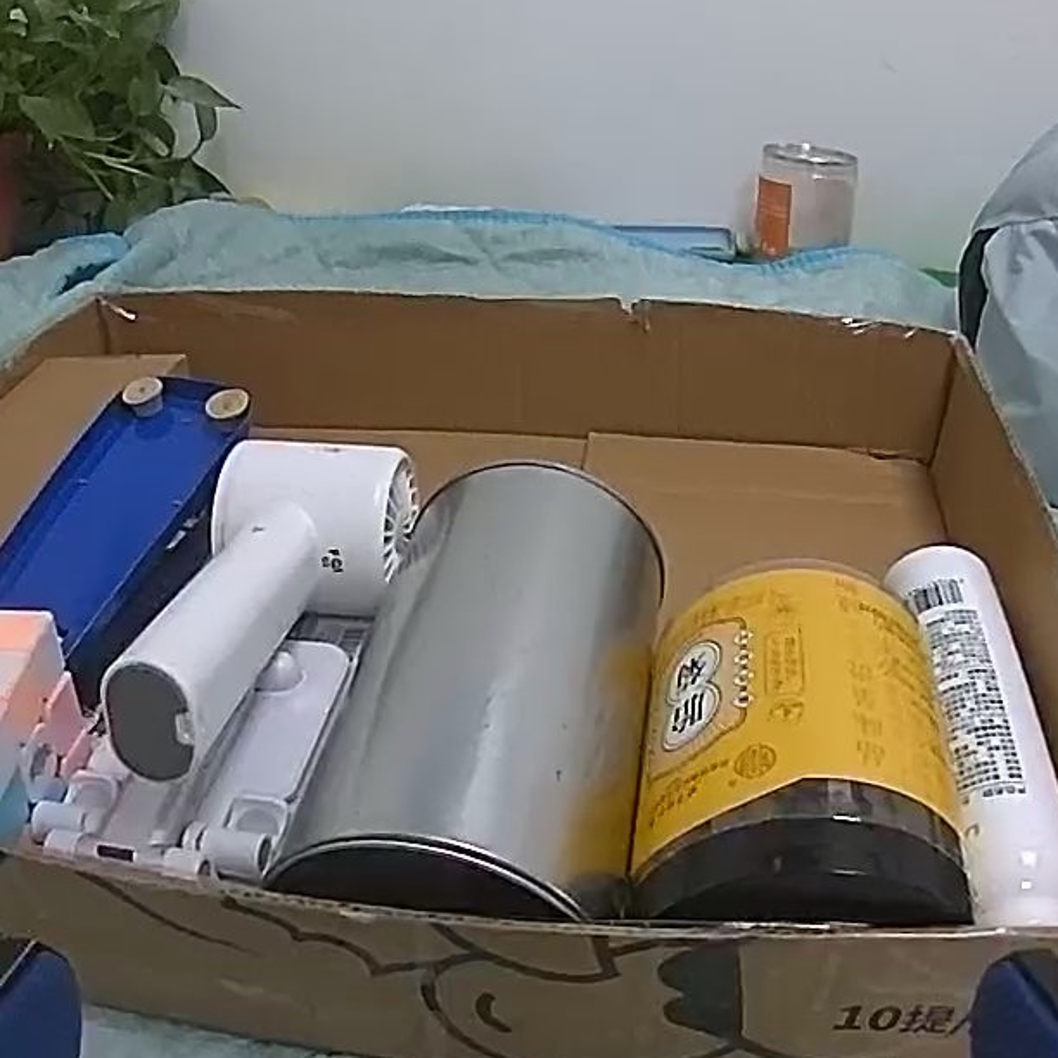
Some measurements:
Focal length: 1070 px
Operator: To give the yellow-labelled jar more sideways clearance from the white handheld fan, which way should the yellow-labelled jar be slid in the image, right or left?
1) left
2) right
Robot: 2) right
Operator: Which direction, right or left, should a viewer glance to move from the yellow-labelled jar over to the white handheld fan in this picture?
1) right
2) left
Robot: 2) left
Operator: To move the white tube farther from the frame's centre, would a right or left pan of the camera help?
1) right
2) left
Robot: 2) left
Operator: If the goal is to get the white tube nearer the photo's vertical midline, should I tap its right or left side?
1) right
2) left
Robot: 1) right
